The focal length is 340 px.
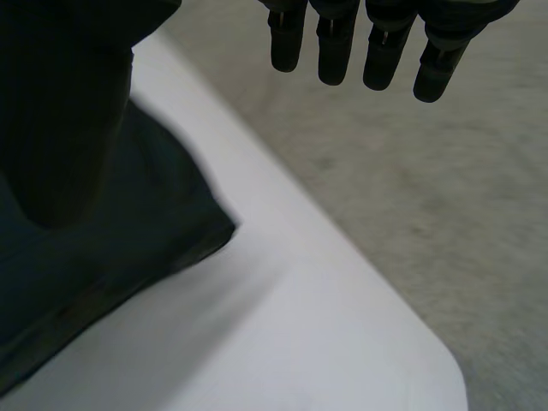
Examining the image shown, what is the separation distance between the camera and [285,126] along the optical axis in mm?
660

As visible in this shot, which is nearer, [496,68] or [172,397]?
[172,397]

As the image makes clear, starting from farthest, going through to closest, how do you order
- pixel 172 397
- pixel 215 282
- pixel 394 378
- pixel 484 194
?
pixel 484 194, pixel 394 378, pixel 215 282, pixel 172 397

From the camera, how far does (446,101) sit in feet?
1.760

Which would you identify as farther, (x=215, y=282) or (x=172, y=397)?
(x=215, y=282)

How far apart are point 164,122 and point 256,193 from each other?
183mm

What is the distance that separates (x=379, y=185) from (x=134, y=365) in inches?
19.49

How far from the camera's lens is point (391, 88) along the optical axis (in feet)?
1.858

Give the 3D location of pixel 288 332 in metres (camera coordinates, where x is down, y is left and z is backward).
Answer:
(0.141, -0.020, -0.366)

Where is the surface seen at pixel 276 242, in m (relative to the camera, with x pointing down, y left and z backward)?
(0.058, -0.009, -0.492)

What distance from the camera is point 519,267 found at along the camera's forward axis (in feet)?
1.778

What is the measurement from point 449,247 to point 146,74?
1.966 ft

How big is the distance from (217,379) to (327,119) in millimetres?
483

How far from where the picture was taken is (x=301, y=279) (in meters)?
0.463

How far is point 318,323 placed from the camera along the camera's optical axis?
41.2 cm

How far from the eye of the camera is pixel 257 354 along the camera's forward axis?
316mm

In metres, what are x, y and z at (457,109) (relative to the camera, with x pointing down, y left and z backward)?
(-0.149, -0.297, -0.532)

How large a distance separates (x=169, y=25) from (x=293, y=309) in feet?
2.131

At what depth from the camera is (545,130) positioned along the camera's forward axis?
19.34 inches

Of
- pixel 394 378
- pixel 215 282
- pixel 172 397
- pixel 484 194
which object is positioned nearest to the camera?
pixel 172 397

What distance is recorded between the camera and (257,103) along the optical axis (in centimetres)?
67.5

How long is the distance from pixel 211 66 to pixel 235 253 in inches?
17.98

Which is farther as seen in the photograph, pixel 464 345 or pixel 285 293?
pixel 464 345
